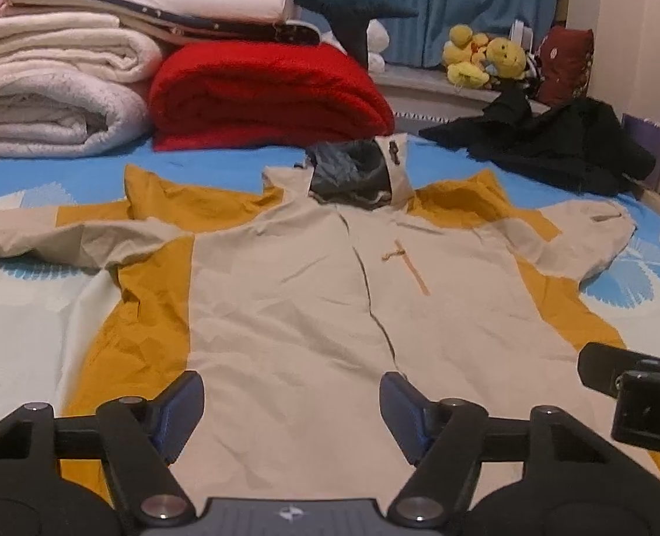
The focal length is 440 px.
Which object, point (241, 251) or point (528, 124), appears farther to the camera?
point (528, 124)

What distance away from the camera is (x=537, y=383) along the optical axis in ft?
1.386

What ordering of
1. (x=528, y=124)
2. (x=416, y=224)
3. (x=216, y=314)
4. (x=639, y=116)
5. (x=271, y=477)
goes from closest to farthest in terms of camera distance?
1. (x=271, y=477)
2. (x=216, y=314)
3. (x=416, y=224)
4. (x=528, y=124)
5. (x=639, y=116)

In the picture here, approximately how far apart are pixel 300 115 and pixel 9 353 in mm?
814

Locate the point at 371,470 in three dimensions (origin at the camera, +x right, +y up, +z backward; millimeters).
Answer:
(35, -161, -318)

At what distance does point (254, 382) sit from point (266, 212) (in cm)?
34.4

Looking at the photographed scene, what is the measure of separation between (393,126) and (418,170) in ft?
0.517

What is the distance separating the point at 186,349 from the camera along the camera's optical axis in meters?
0.418

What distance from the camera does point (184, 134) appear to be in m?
0.984

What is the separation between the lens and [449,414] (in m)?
0.096

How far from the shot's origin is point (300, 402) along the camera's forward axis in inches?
14.90

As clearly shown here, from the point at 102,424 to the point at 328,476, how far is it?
0.875 ft

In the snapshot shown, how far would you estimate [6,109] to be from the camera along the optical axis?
84.8cm

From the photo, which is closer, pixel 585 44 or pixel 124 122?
pixel 124 122

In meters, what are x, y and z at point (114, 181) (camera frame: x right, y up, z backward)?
(-0.437, 0.180, -0.797)

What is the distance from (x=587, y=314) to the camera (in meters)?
0.527

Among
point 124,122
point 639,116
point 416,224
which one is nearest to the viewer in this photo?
point 416,224

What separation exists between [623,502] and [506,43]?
1.844 m

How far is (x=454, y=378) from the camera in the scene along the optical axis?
1.376 feet

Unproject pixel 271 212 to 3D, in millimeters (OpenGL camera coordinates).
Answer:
(-91, 88, -675)

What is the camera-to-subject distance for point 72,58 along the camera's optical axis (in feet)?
2.789

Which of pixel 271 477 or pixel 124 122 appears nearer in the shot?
pixel 271 477

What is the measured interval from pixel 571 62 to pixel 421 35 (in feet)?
2.751
